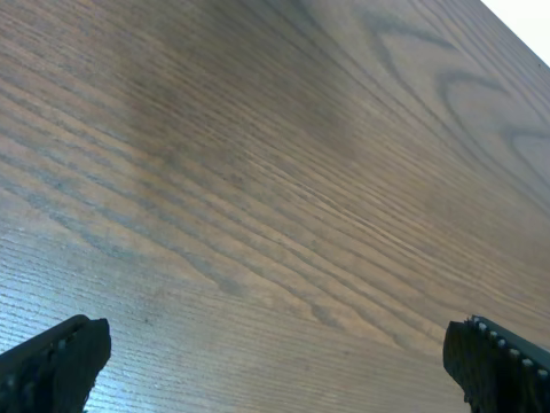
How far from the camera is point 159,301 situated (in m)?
0.250

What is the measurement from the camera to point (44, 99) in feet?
0.721

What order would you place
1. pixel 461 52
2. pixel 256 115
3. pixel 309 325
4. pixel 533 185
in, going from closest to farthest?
1. pixel 256 115
2. pixel 309 325
3. pixel 461 52
4. pixel 533 185

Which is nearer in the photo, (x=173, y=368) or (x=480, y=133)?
(x=173, y=368)

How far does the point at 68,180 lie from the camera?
226mm

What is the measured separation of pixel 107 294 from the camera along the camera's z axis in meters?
0.236

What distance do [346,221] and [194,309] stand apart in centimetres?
13.9

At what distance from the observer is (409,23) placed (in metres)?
0.332

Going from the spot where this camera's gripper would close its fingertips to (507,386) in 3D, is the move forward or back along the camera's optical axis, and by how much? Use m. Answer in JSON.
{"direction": "back", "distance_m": 0.019}

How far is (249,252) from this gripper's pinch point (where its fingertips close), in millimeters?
180

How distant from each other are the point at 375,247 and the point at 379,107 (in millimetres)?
121

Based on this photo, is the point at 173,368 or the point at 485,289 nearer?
the point at 173,368

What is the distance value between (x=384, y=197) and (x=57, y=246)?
249 millimetres

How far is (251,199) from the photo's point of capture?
27.4cm

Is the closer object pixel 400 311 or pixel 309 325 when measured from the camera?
pixel 309 325

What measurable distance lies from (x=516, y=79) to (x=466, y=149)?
110 millimetres

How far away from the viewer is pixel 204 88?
10.17 inches

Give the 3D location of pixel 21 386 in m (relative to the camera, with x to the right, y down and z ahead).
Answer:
(-0.047, 0.033, 0.069)

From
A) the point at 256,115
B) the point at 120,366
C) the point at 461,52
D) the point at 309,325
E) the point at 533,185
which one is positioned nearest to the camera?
the point at 120,366

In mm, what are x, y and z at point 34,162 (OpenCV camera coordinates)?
(-141, -26, 219)

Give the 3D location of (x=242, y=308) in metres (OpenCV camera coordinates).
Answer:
(-0.024, 0.074, 0.273)

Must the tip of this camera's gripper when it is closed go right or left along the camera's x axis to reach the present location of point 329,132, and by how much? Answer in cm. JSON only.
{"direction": "right", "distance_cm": 4.3}

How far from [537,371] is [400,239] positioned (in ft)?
0.897

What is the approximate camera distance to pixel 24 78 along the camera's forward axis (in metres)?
0.216

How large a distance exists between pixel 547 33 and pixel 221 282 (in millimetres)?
413

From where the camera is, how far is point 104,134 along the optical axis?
0.233 m

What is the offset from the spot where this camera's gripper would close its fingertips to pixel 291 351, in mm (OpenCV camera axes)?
(12, 80, 195)
